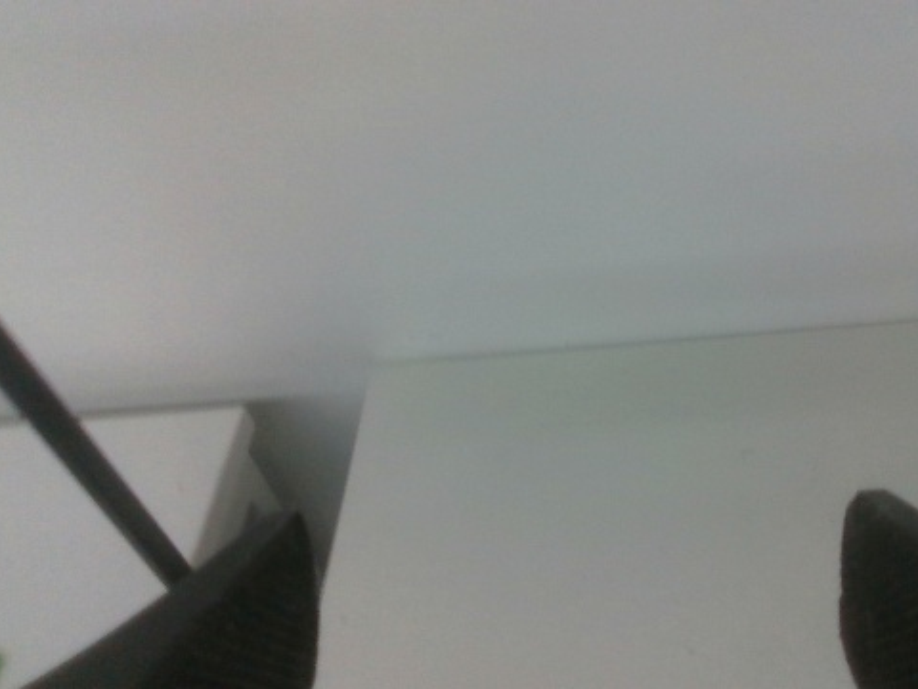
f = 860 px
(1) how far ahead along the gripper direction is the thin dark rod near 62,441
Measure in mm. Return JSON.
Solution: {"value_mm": 295}
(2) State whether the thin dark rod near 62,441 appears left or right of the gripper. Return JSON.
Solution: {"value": "left"}
